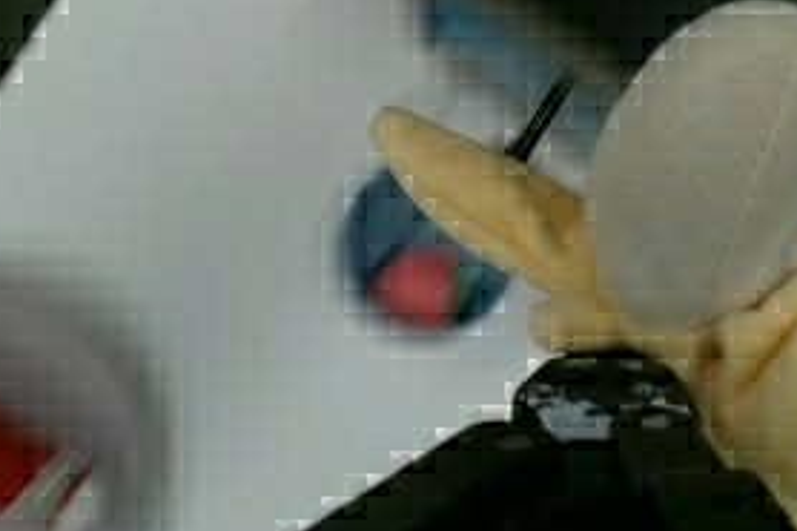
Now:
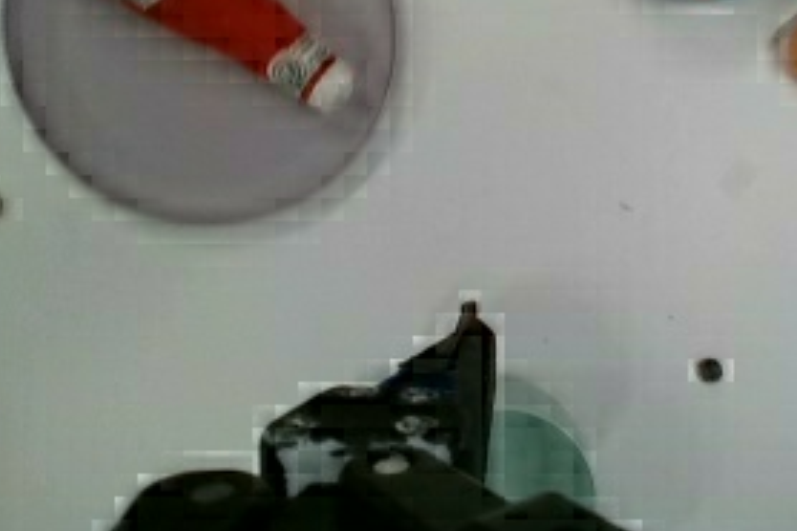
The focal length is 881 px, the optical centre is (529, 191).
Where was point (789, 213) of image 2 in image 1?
out of view
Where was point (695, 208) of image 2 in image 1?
out of view
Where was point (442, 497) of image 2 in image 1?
on the gripper
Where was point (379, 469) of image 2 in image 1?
on the gripper
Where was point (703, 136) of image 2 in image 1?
out of view
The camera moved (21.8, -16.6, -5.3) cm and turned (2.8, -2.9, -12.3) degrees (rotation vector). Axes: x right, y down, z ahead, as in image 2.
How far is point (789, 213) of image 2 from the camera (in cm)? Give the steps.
Same point in image 1: out of view, so can't triangulate
Estimated depth ≈ 57.5 cm
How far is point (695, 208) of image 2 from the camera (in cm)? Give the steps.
Same point in image 1: out of view, so can't triangulate
Estimated depth ≈ 58.3 cm
